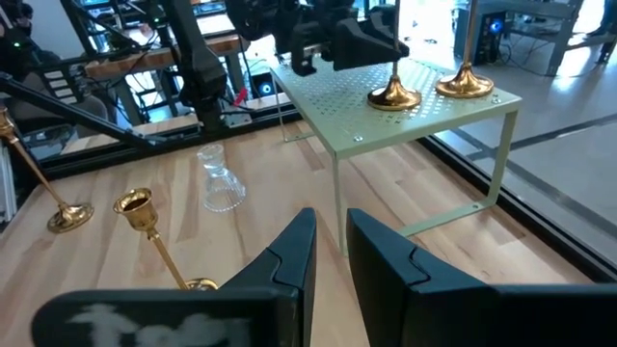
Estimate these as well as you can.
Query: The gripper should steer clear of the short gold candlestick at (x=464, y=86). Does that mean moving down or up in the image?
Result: down
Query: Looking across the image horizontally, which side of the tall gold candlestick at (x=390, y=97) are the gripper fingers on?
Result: left
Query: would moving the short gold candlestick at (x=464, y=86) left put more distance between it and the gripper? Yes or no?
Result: no
